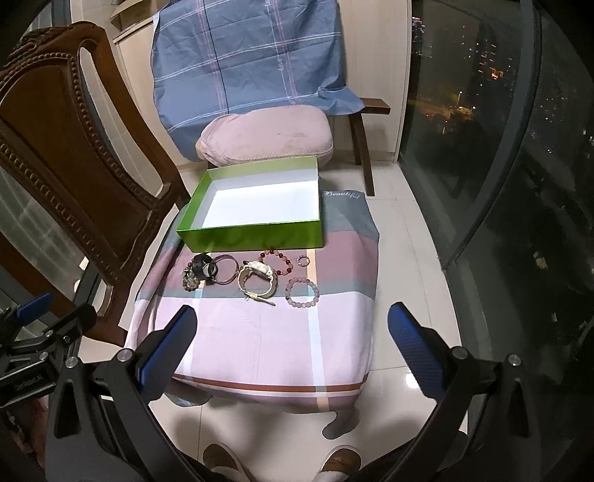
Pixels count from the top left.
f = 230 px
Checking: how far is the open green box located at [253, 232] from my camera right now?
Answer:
15.4 inches
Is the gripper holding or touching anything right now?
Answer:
No, its jaws are open and empty.
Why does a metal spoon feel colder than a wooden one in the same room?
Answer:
Metal conducts heat away from your hand faster than wood does.
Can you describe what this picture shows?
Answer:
An open gripper faces a cloth-covered surface holding an open green box and a row of bracelets and watches, with a carved wooden chair on the left and dark windows showing city lights on the right.
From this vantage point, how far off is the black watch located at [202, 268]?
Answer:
16.2 inches
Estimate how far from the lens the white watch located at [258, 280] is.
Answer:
15.6 inches
